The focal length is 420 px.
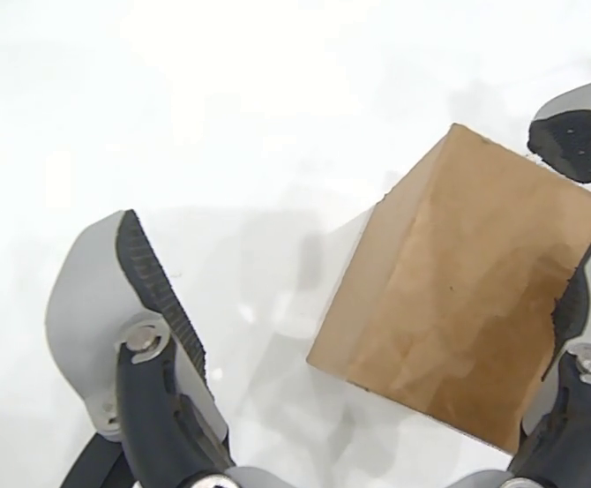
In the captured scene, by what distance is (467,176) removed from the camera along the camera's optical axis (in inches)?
4.64

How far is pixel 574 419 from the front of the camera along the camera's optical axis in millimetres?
66

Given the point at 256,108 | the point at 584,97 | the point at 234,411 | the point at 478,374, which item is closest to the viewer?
the point at 478,374

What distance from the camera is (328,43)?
0.21 m

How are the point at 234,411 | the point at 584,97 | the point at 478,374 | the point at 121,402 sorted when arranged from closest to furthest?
the point at 121,402 < the point at 478,374 < the point at 584,97 < the point at 234,411

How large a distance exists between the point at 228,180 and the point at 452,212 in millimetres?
106

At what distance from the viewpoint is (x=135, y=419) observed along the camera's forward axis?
76 millimetres

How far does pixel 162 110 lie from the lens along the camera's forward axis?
0.635 feet

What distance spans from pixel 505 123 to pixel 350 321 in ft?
0.51

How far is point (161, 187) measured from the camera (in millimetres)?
187

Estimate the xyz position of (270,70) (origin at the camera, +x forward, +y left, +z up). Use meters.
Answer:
(0.203, 0.012, 0.083)

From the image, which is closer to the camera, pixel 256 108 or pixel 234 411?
pixel 234 411

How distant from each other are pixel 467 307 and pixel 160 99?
158 mm

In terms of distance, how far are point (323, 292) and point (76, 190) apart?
0.11 meters

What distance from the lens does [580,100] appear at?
0.457 ft

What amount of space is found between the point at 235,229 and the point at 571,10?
0.826ft

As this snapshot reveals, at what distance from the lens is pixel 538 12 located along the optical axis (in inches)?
9.18

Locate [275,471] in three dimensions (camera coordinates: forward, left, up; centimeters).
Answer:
(16.9, 0.8, -8.9)

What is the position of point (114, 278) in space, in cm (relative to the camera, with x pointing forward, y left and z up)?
(9.5, 3.8, -0.7)

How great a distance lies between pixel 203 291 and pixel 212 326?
0.01 meters

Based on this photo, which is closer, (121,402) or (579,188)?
(121,402)

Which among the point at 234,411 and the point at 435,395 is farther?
the point at 234,411

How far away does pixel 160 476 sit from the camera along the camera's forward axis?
0.225ft
